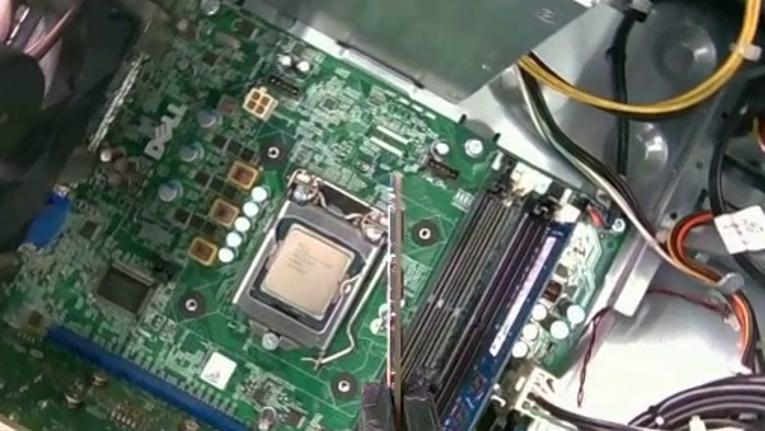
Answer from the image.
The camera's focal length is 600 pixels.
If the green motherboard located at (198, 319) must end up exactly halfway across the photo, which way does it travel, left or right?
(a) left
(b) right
(b) right

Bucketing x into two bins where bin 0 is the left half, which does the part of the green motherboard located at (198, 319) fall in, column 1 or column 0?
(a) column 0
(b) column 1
(a) column 0

